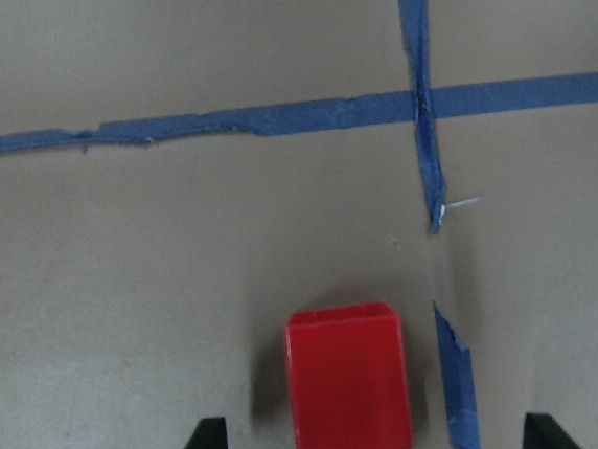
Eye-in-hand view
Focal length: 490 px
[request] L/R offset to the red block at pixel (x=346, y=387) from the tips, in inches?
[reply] left: 0.4
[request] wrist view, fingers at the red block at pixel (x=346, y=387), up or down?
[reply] up
